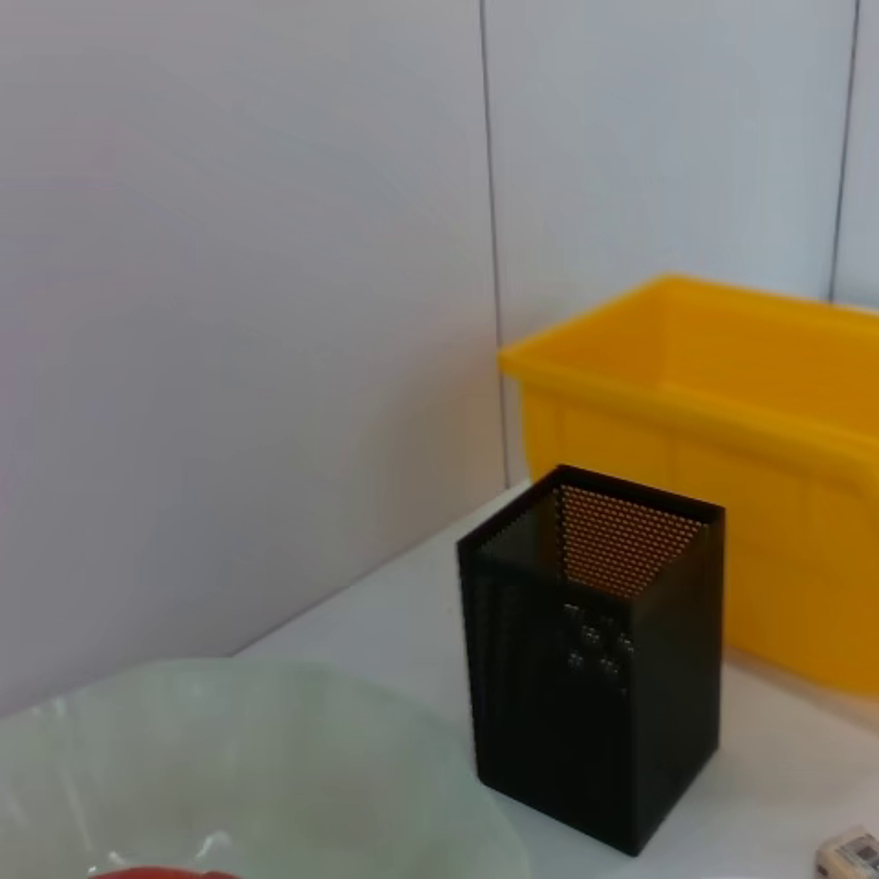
The real-world width of the pen holder is close to 9.5 centimetres.
The distance from the camera to the pen holder comes out to 37.4 centimetres.
In the real scene, the eraser @ column 870, row 854 and the pen holder @ column 597, row 682 are separated by 11.1 centimetres, point to point.
